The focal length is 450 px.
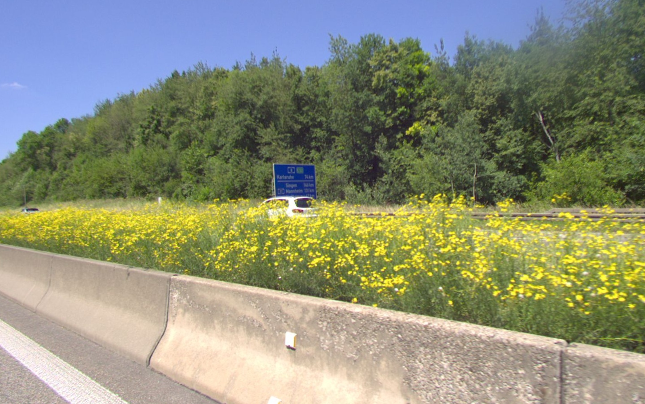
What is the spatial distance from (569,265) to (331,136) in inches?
2053

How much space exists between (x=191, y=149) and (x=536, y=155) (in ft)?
136

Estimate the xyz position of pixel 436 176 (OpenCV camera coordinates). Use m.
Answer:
(8.74, -1.91, 34.17)

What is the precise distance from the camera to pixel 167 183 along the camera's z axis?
5965 centimetres

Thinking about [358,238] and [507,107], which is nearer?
[358,238]

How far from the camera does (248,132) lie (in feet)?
158

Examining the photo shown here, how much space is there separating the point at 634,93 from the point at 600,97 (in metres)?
4.08

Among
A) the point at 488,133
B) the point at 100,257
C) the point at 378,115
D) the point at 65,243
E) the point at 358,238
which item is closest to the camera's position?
the point at 358,238

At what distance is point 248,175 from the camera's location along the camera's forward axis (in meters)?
47.0

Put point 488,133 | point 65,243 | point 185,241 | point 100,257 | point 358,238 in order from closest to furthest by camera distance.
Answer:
point 358,238, point 185,241, point 100,257, point 65,243, point 488,133

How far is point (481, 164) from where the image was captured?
110ft

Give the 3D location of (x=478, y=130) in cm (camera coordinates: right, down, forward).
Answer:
(1195, -534, 3417)

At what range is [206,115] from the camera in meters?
65.7

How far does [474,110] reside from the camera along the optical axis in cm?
3790

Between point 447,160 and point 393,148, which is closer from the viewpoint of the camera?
point 447,160

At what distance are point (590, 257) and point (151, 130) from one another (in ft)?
255

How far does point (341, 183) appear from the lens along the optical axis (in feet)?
143

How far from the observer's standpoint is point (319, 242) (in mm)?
3558

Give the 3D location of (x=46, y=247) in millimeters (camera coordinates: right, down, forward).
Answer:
(-4411, 704, 7252)

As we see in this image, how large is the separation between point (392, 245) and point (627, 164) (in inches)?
1100

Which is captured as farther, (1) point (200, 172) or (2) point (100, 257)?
(1) point (200, 172)

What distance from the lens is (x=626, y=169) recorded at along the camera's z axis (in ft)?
80.4

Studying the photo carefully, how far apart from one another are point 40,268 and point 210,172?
51372mm
